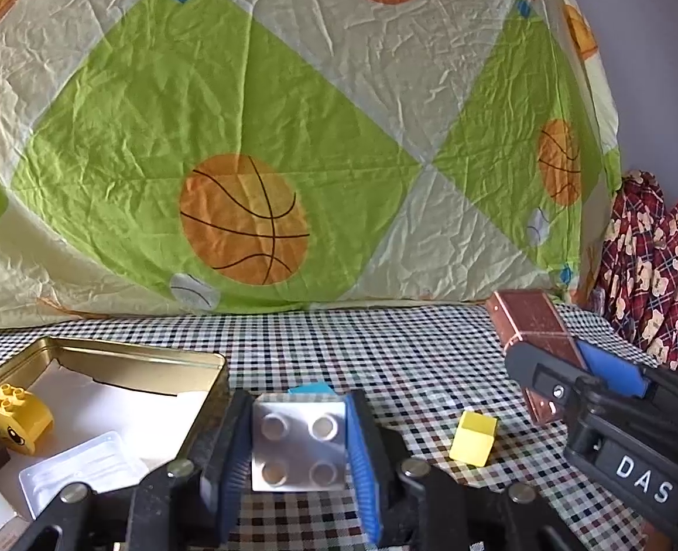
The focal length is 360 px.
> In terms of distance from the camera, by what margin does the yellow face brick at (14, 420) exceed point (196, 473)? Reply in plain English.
My estimate is 83 millimeters.
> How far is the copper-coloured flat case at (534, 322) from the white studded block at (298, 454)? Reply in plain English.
My estimate is 135 millimeters.
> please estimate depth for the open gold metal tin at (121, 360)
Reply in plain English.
The open gold metal tin at (121, 360) sits about 260 millimeters away.
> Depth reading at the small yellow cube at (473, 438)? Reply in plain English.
That's 221 millimeters.
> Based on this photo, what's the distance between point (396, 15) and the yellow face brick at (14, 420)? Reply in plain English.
About 604 millimeters apart.
